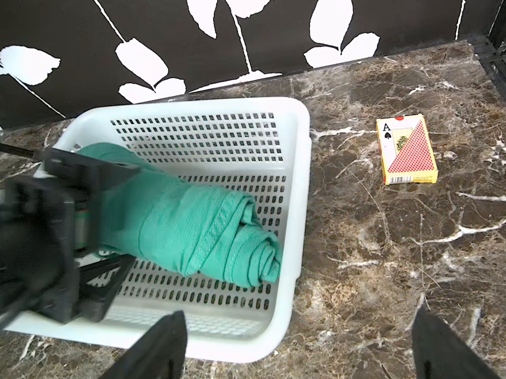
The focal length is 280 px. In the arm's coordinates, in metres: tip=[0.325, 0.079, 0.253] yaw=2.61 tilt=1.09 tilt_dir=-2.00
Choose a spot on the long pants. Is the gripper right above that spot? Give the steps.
Long pants: at (193, 228)
Spot straight below the gripper: (342, 361)
Error right in the picture ~ -0.120 m
Error up in the picture ~ 0.092 m
Picture right, in the arm's axes = (cos(yaw), sin(yaw)) = (cos(2.61), sin(2.61)) = (-0.862, 0.507)
Picture up, in the arm's axes = (-sin(yaw), cos(yaw)) = (-0.507, -0.862)
Move = error right * picture right + error up * picture up = -0.120 * (-0.862, 0.507) + 0.092 * (-0.507, -0.862) = (0.057, -0.140) m
Goal = tip + move = (0.325, 0.079) + (0.057, -0.140) = (0.382, -0.061) m
Distance to move = sqrt(0.057**2 + (-0.140)**2) = 0.151 m
Lined up (within 0.02 m)? 0.151 >= 0.02, so no
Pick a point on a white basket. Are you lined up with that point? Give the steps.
White basket: at (201, 106)
Spot straight below the gripper: (342, 361)
Error right in the picture ~ -0.153 m
Error up in the picture ~ 0.258 m
Picture right, in the arm's axes = (cos(yaw), sin(yaw)) = (cos(2.61), sin(2.61)) = (-0.862, 0.507)
Picture up, in the arm's axes = (-sin(yaw), cos(yaw)) = (-0.507, -0.862)
Move = error right * picture right + error up * picture up = -0.153 * (-0.862, 0.507) + 0.258 * (-0.507, -0.862) = (0.001, -0.300) m
Goal = tip + move = (0.325, 0.079) + (0.001, -0.300) = (0.326, -0.221) m
Distance to move = sqrt(0.001**2 + (-0.300)**2) = 0.300 m
Lined up (within 0.02 m)? 0.300 >= 0.02, so no
